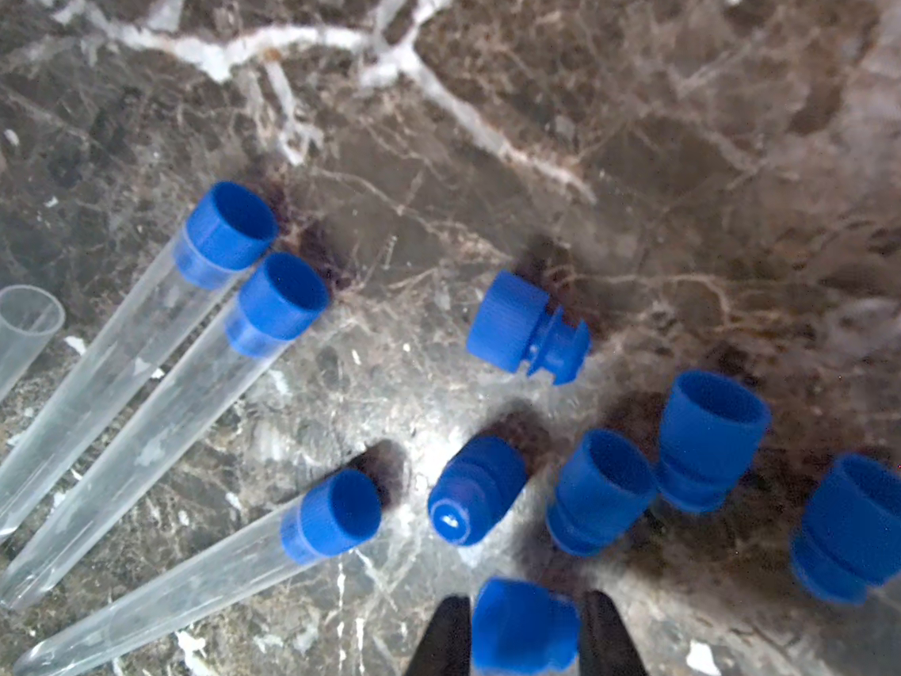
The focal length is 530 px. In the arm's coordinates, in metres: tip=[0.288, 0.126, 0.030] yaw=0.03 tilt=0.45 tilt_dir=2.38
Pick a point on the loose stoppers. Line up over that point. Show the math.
Loose stoppers: at (597, 490)
Going straight down, the gripper lands at: (537, 583)
Error right in the picture ≈ 0.013 m
Error up in the picture ≈ 0.023 m
Picture right, in the arm's axes = (cos(yaw), sin(yaw)) = (cos(0.03), sin(0.03)) = (1.000, 0.030)
Picture up, in the arm's axes = (-sin(yaw), cos(yaw)) = (-0.030, 1.000)
Move = error right * picture right + error up * picture up = 0.013 * (1.000, 0.030) + 0.023 * (-0.030, 1.000) = (0.012, 0.023) m
Target = tip + move = (0.288, 0.126) + (0.012, 0.023) = (0.300, 0.149) m
Distance to move = sqrt(0.012^2 + 0.023^2) = 0.026 m
Lined up to begin with (within 0.02 m)? 0.026 >= 0.02, so no
